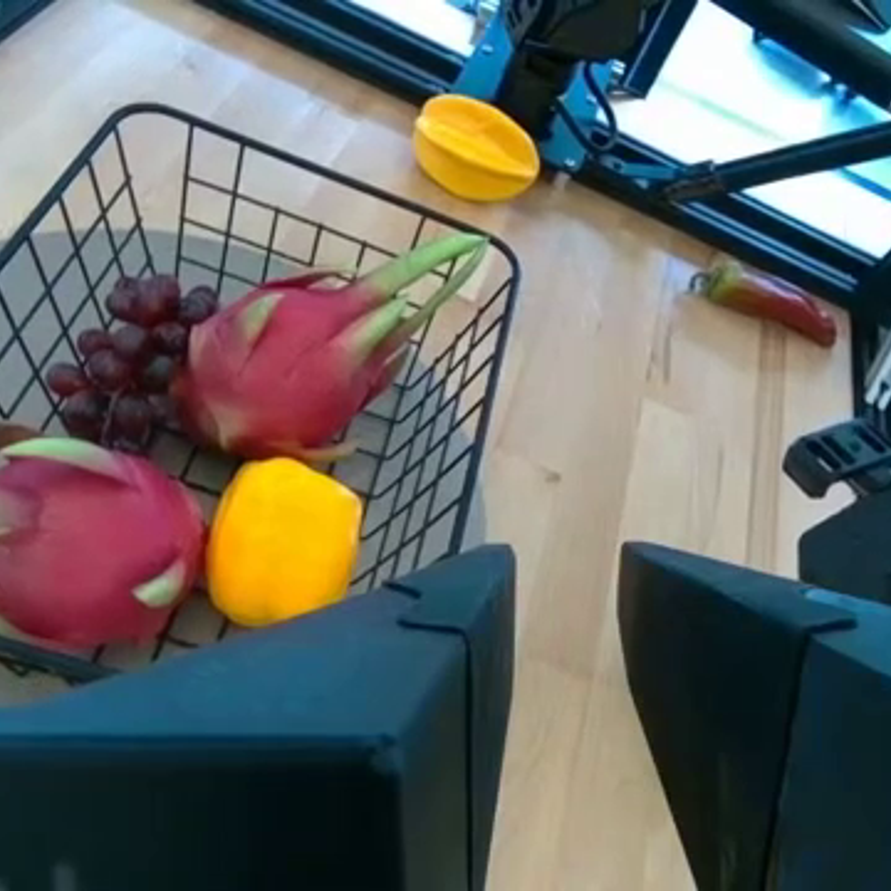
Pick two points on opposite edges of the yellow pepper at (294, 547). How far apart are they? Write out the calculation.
Actual span ≈ 6.5 cm
Endpoints: (211, 531), (352, 559)
Apparent span = sqrt((352 - 211)^2 + (559 - 531)^2) = 144 px
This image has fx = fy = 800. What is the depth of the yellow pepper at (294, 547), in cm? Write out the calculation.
Distance from the camera = focal length * actual span / apparent span = 800 * 6.5 / 144 = 36.1 cm
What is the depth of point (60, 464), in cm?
30.6
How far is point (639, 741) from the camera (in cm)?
45.0
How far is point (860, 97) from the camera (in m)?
1.085
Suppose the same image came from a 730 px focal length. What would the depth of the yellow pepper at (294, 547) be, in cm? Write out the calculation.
Distance from the camera = focal length * actual span / apparent span = 730 * 6.5 / 144 = 33.0 cm
